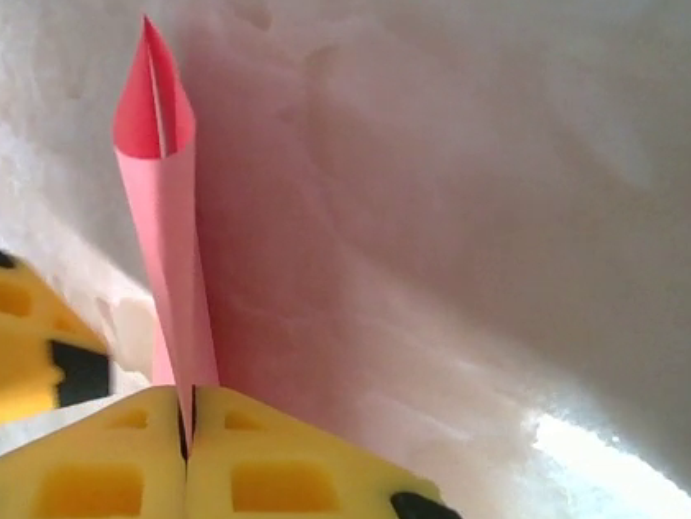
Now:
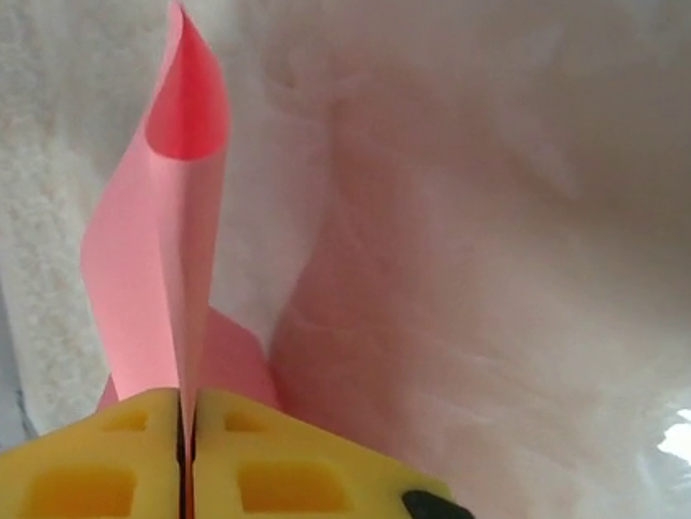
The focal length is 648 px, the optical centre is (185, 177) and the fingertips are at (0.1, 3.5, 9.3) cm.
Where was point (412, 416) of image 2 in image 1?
[365, 420]
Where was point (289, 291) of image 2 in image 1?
[227, 270]
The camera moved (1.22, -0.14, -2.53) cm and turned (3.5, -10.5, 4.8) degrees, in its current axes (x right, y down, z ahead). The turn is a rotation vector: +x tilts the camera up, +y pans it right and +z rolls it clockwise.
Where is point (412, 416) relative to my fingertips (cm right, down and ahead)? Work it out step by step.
Same point in image 1: (365, 420)
Lens distortion: small
Corrected for the turn = (365, 420) rotated by (-3.5, 10.5, -4.8) degrees = (532, 464)
Parallax in x = 532 - 412 = 120 px
Pixels from centre = 532 - 185 = 347 px
Depth = (focal length * move right - pixels from centre * move ahead) / parallax = (648 * 1.22 - 347 * (-2.53)) / 120 = (790.56 - (-877.91)) / 120 = 1668.47 / 120 = 13.9 cm
Right of the camera = (x - centre x) * depth / focal length = (412 - 185) * 13.9 / 648 = 4.9 cm
Down from the camera = (y - centre y) * depth / focal length = (416 - 177) * 13.9 / 648 = 5.1 cm
Offset = (right, down, depth) - fingertips = (4.9, 5.1, 13.9) - (0.1, 3.5, 9.3) = (4.8, 1.6, 4.6) cm
Is that point where the fingertips would close? no
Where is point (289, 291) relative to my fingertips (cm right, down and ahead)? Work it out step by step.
Same point in image 1: (227, 270)
Lens distortion: small
Corrected for the turn = (227, 270) rotated by (-3.5, 10.5, -4.8) degrees = (360, 305)
Parallax in x = 360 - 289 = 71 px
Pixels from centre = 360 - 185 = 175 px
Depth = (focal length * move right - pixels from centre * move ahead) / parallax = (648 * 1.22 - 175 * (-2.53)) / 71 = (790.56 - (-442.75)) / 71 = 1233.31 / 71 = 17.4 cm
Right of the camera = (x - centre x) * depth / focal length = (289 - 185) * 17.4 / 648 = 2.8 cm
Down from the camera = (y - centre y) * depth / focal length = (291 - 177) * 17.4 / 648 = 3.1 cm
Offset = (right, down, depth) - fingertips = (2.8, 3.1, 17.4) - (0.1, 3.5, 9.3) = (2.7, -0.4, 8.1) cm
Is that point where the fingertips would close? no
